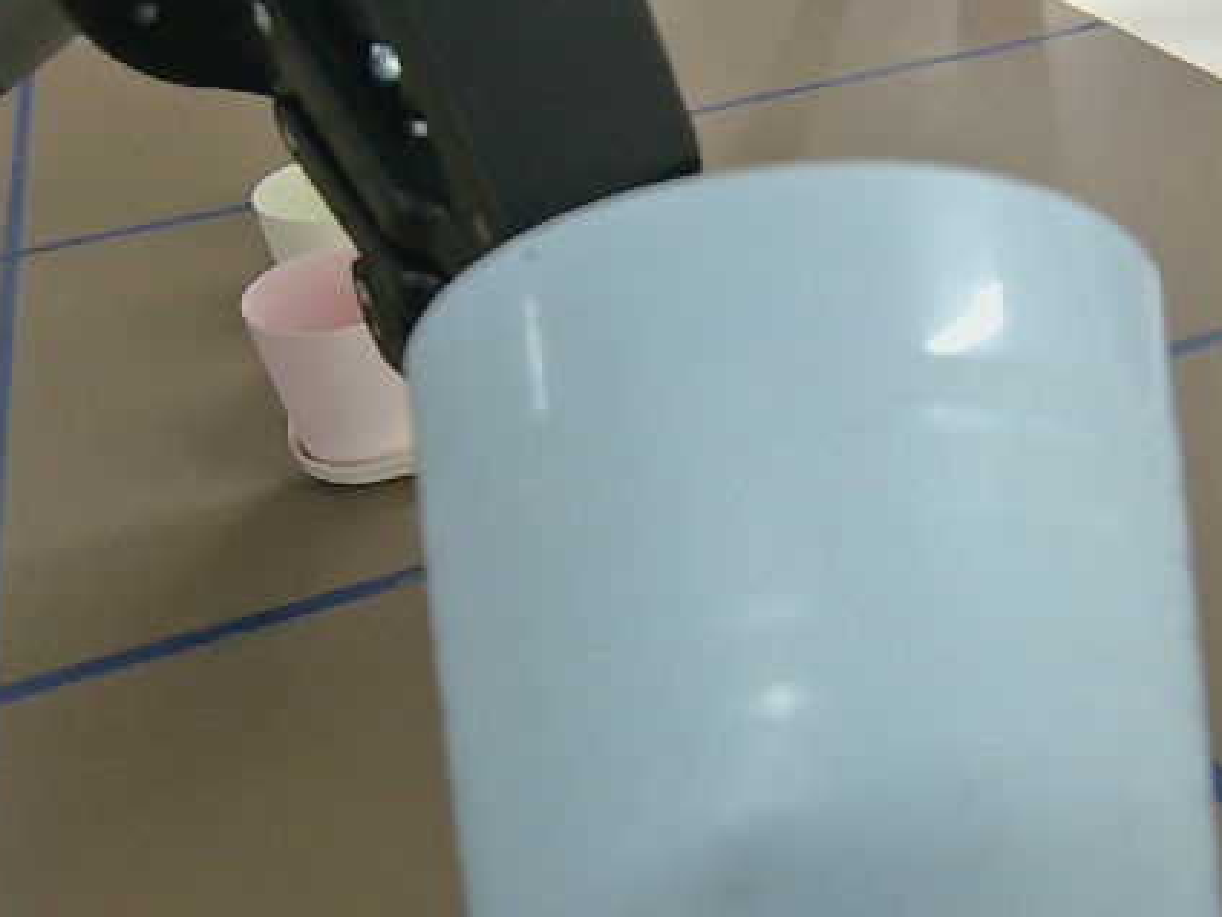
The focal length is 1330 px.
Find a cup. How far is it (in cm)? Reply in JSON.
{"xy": [341, 393], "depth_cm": 58.3}
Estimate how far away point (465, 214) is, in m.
0.187
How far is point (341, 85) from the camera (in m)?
0.198
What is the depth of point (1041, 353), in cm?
13.3
